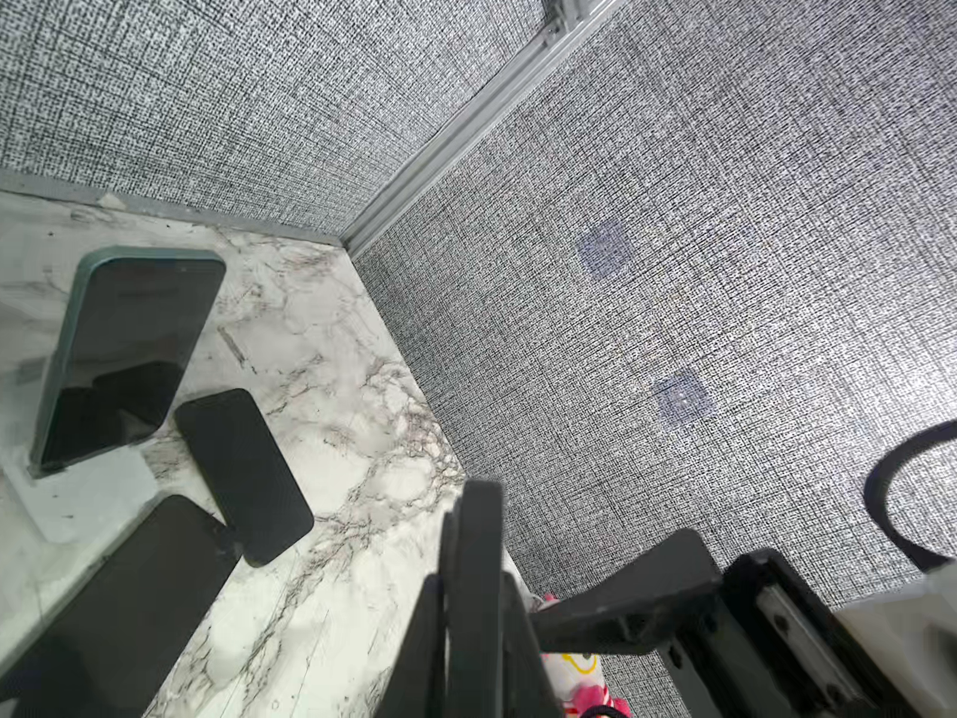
Q: Scanning this image right to left, as in Arabic, would you reach the flat black phone at (241, 473) after or before the centre? Format: JSON
A: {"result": "after"}
Q: In standard image coordinates, is the x value of the flat black phone at (241, 473) greater than half the image width? Format: JSON
A: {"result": "no"}
Q: In a depth map coloured red for near and blue for far, would the green-cased phone at (130, 347) be bluer than the flat black phone at (241, 473)? Format: JSON
A: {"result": "no"}
